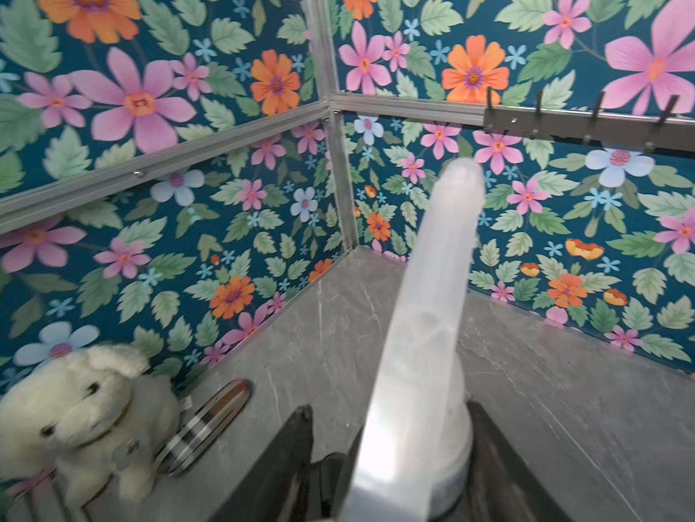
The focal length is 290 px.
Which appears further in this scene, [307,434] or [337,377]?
[337,377]

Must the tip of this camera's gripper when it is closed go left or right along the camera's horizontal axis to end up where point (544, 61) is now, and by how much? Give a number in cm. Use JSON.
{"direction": "right", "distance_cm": 28.2}

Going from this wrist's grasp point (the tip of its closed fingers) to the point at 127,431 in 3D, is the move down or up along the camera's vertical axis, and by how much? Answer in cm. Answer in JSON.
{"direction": "down", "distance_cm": 18.8}

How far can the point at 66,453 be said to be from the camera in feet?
1.454

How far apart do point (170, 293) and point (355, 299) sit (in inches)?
15.44

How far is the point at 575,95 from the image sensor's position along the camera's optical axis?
0.390 meters

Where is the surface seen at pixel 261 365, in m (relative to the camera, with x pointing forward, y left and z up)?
(0.643, 0.175, -0.205)

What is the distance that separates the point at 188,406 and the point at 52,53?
53.5 centimetres

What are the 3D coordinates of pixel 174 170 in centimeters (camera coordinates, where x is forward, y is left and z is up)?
(51.1, 28.0, 13.9)

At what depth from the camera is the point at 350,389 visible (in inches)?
22.36

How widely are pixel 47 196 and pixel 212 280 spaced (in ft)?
0.925

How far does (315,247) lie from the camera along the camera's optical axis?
86.6 cm

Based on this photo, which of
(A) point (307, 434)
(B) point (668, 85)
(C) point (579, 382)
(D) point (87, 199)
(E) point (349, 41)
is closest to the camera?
(A) point (307, 434)

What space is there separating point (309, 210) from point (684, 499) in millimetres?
845

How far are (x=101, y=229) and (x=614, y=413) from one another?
2.878 ft

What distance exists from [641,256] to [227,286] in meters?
0.801

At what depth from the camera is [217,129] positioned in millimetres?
561

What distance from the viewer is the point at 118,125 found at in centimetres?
46.1

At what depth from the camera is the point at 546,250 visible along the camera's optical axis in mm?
548

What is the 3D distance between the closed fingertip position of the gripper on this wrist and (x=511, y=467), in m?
0.041

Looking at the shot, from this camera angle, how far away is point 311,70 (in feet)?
2.207

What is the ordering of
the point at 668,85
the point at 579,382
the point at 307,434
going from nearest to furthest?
the point at 307,434 → the point at 668,85 → the point at 579,382

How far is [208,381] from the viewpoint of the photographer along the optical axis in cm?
63.6

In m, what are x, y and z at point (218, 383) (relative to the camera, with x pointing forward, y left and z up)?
(0.630, 0.256, -0.231)

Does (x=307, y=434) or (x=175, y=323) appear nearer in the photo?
(x=307, y=434)

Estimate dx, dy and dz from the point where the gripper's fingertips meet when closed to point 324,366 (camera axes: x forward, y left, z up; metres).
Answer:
(0.519, 0.053, -0.154)
